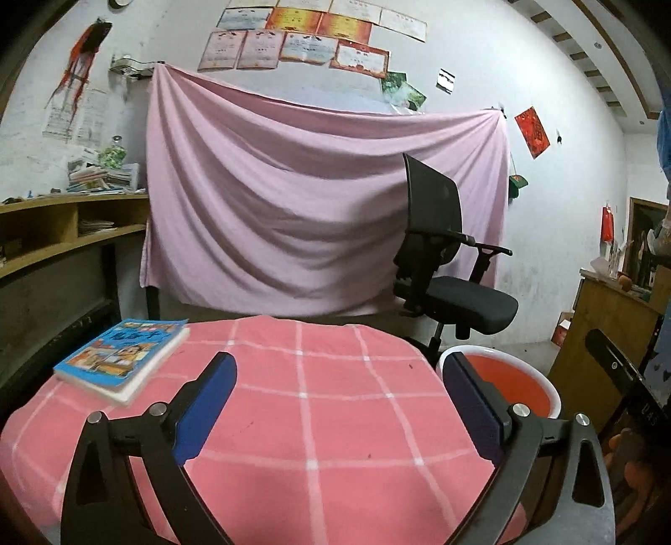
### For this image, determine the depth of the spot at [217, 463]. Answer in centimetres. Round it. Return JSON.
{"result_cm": 16}

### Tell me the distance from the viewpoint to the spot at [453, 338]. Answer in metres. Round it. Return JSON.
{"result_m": 1.48}

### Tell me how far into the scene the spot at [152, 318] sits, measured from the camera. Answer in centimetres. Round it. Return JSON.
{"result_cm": 106}

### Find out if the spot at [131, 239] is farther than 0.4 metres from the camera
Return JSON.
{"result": true}

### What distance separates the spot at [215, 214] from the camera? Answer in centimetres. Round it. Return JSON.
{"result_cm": 95}

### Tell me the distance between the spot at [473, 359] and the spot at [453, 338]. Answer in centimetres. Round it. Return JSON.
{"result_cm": 108}

